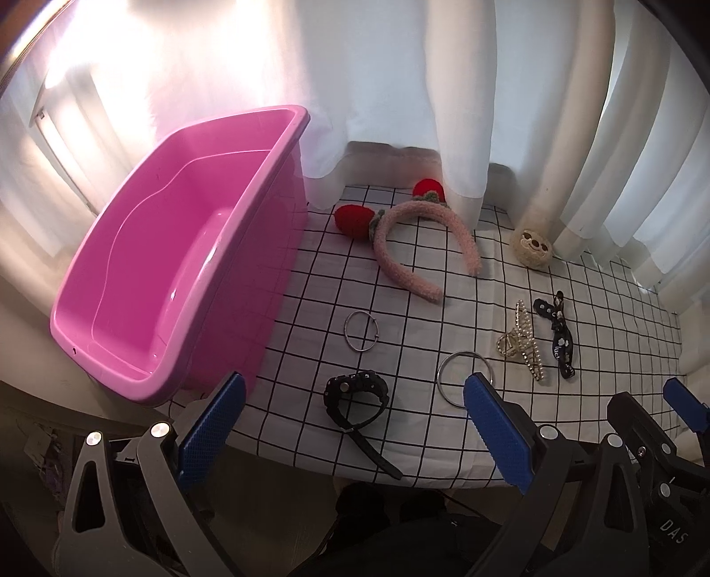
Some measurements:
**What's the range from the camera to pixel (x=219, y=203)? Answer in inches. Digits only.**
16.8

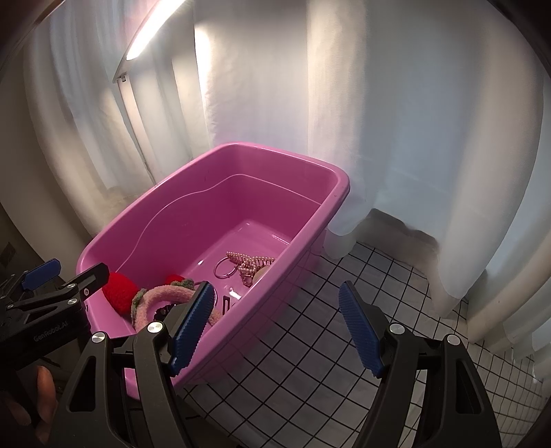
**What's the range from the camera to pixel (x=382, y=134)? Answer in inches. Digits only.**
8.8

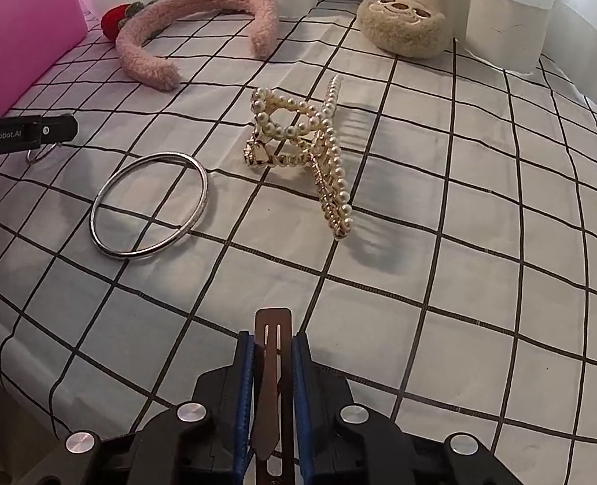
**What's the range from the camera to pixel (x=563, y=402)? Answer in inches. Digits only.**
4.6

